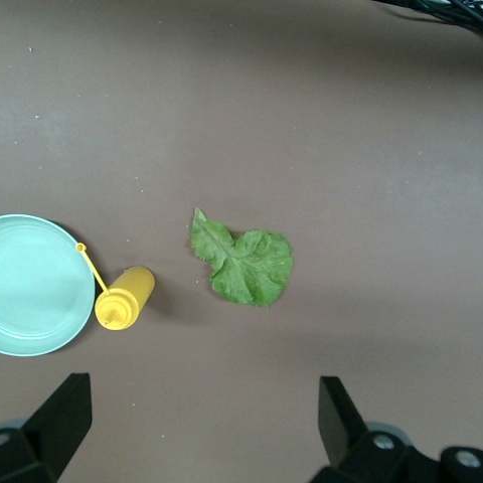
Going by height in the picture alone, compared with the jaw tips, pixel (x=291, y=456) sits lower.
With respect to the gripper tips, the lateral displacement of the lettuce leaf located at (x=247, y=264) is 1.3 inches right.
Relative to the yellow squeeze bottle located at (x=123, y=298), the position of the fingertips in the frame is lower.
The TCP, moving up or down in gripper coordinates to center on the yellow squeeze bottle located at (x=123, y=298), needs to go 1.1 inches down.
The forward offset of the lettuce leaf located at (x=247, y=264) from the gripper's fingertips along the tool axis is 15.7 inches.
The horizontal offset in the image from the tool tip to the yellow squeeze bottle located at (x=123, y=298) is 4.1 inches left.
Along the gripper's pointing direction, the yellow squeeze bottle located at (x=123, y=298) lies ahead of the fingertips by 9.8 inches.
